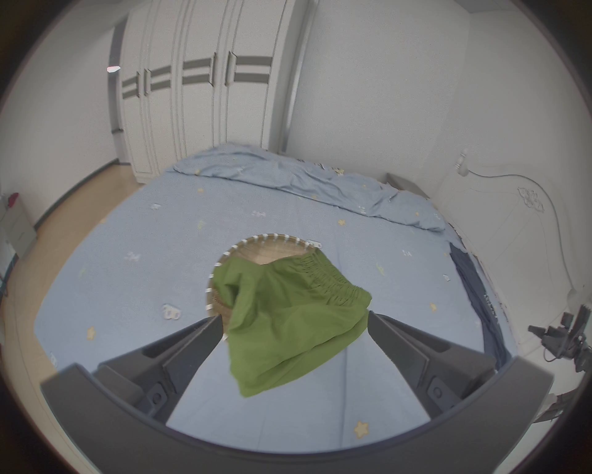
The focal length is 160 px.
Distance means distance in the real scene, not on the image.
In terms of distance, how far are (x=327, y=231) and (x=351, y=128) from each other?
53.50 inches

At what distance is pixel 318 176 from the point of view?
779 mm

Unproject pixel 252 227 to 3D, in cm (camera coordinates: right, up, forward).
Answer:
(-14.4, 3.4, 51.4)

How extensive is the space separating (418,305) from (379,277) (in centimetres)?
16.5

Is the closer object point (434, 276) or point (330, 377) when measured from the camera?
point (330, 377)

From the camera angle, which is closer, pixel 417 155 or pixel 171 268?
pixel 171 268

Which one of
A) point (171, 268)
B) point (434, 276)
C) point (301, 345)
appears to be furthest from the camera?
point (434, 276)

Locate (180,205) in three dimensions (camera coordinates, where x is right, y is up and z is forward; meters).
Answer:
(-0.439, 0.122, 0.524)

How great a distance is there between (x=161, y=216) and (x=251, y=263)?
464 millimetres

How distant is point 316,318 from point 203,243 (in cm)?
37.8

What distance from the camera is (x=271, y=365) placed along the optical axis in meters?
0.170

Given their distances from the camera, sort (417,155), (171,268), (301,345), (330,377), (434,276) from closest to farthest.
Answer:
(301,345), (330,377), (171,268), (434,276), (417,155)

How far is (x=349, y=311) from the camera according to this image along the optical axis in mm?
236

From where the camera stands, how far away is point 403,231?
2.307ft

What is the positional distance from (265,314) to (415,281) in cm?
53.8

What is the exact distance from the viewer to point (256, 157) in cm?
82.1

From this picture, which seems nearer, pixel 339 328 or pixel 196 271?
pixel 339 328

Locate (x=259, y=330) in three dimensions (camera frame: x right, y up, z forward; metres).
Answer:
(-0.048, -0.122, 0.190)

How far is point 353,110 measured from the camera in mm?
1212

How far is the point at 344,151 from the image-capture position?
1490mm

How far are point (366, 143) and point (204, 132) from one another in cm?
149.1

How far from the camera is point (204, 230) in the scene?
0.463 meters

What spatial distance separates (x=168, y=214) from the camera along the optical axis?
0.481 m
